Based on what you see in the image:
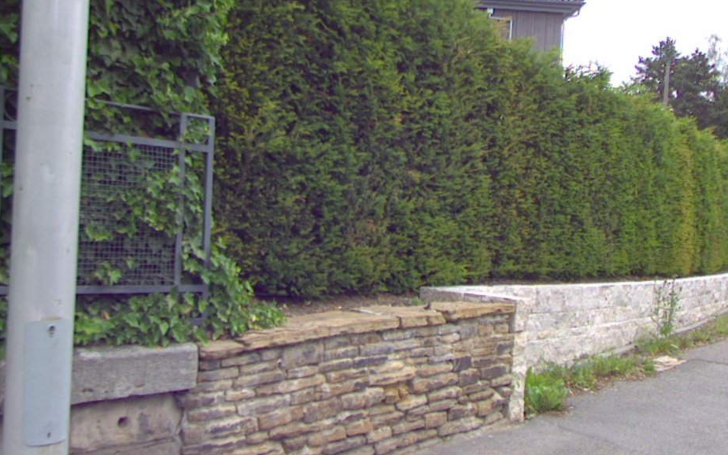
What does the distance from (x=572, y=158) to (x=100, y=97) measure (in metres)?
5.65

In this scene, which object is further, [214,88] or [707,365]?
[707,365]

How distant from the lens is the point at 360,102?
17.4 ft

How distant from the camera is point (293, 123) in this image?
16.3ft

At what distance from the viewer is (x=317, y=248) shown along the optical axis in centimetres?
501

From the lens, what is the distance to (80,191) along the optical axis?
2815 mm

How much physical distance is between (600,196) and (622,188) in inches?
26.1

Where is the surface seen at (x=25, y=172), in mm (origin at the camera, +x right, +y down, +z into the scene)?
(-1209, -189, 2734)

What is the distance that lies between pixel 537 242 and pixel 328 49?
11.2 ft

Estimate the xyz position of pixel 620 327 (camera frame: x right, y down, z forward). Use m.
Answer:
(2.69, 1.02, 8.35)

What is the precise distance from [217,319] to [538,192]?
4638 mm

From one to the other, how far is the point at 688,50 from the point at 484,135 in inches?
2848

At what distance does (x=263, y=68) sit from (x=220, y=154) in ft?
1.89

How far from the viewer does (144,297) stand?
11.4ft

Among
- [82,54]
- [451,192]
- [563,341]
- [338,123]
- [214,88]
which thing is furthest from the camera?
[563,341]

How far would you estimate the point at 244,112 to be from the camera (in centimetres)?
460

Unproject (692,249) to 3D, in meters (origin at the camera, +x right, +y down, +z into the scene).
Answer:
(4.78, 0.32, 11.66)

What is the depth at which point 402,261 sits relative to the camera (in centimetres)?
573

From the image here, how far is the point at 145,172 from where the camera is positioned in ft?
11.6

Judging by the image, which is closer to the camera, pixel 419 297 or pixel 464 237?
pixel 419 297

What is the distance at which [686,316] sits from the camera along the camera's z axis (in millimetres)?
10356

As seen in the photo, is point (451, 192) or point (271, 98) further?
point (451, 192)

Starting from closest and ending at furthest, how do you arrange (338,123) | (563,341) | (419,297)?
(338,123), (419,297), (563,341)
